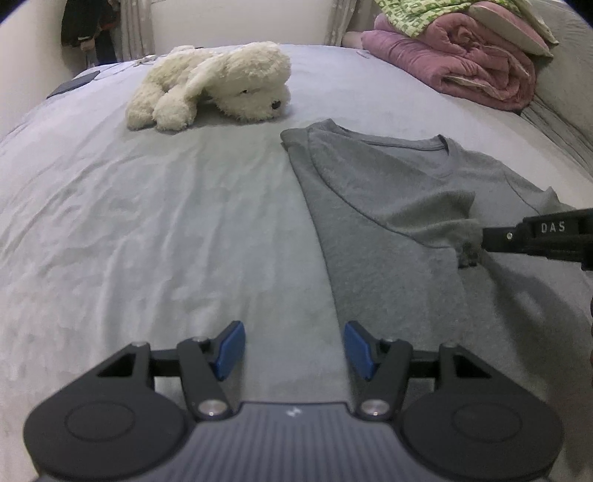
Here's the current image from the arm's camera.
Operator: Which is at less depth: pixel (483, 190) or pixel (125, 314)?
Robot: pixel (125, 314)
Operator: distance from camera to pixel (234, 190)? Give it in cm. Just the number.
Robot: 25.3
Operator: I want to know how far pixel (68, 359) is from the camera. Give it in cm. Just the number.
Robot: 13.8
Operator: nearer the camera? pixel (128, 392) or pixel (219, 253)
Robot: pixel (128, 392)
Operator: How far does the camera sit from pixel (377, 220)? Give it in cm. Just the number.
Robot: 22.4
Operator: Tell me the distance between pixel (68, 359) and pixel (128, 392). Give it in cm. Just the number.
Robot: 13.8
